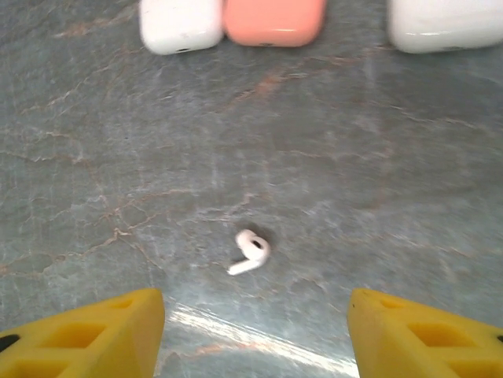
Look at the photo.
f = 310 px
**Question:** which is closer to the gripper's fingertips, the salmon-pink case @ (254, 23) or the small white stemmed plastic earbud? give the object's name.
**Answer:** small white stemmed plastic earbud

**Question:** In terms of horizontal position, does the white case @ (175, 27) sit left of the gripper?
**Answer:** Yes.

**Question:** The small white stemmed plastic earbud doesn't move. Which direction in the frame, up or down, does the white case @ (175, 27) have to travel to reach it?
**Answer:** down

